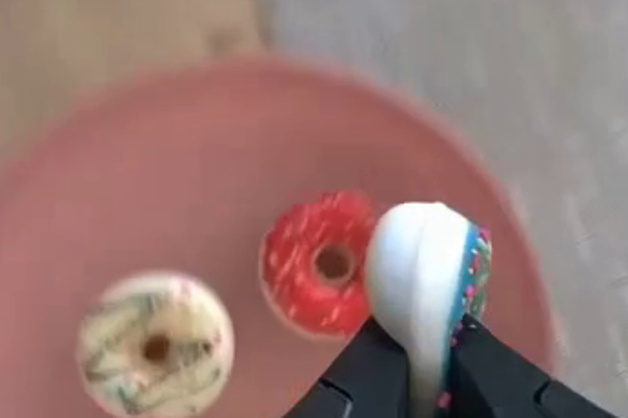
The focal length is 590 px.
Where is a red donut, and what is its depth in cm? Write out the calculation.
Pixel: (315, 242)
Edge pixels: (311, 332), (321, 196)
Apparent size = sqrt((321 - 311)^2 + (332 - 196)^2) = 136 px
Real size ≈ 4.5 cm
Distance from the camera = focal length * real size / apparent size = 590 * 4.5 / 136 = 19.5 cm
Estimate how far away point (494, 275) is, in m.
0.205
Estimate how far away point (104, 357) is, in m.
0.181
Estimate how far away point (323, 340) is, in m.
0.210
